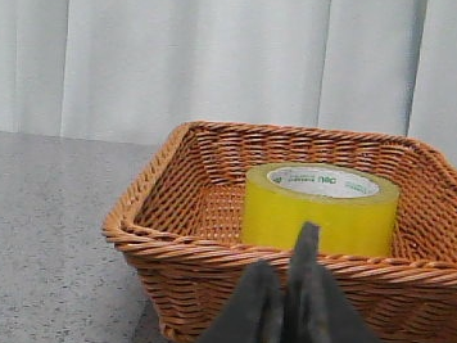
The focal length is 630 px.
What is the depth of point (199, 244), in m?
0.301
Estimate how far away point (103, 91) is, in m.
0.779
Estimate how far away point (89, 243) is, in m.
0.466
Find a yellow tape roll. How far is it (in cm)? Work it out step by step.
Pixel: (352, 203)
Endpoints: (245, 201), (395, 214)
Size in the image = √((395 − 245)² + (214 − 201)²) = 151 px
True size ≈ 10.3 cm
Depth = focal length × true size ÷ size in the image = 630 × 10.3 ÷ 151 = 43.0 cm
